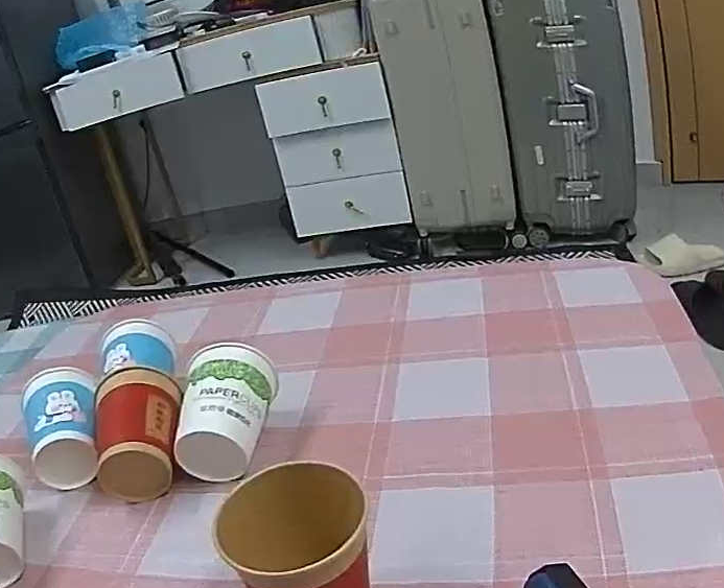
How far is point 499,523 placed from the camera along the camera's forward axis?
359 millimetres

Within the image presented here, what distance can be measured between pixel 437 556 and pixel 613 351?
24.9cm

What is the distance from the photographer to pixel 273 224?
237.4cm

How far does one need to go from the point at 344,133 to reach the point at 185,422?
1.450 m

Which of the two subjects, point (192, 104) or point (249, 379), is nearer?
point (249, 379)

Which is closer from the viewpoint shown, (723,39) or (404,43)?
(404,43)

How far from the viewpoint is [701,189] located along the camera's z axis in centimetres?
209.7

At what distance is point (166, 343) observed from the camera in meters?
0.546

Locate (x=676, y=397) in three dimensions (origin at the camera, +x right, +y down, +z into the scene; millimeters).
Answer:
(237, 67, 435)

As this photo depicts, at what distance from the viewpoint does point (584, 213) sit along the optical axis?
5.671 feet

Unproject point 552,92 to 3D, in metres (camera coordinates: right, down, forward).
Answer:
(0.519, -0.546, 1.616)

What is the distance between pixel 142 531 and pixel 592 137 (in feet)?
5.200

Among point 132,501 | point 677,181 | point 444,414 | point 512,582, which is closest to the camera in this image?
point 512,582

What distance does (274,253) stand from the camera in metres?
2.150

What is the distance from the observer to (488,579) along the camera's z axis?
324 millimetres

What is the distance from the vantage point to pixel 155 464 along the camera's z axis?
41.3cm

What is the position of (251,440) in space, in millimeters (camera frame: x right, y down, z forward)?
(-76, 101, 429)

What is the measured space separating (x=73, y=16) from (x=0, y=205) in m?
0.752

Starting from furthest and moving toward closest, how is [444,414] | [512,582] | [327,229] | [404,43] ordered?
1. [327,229]
2. [404,43]
3. [444,414]
4. [512,582]

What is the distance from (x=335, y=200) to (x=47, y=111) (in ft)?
3.213

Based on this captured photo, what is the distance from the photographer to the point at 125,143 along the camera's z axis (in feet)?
7.313

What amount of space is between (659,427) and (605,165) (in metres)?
1.417

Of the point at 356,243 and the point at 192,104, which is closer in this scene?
the point at 356,243
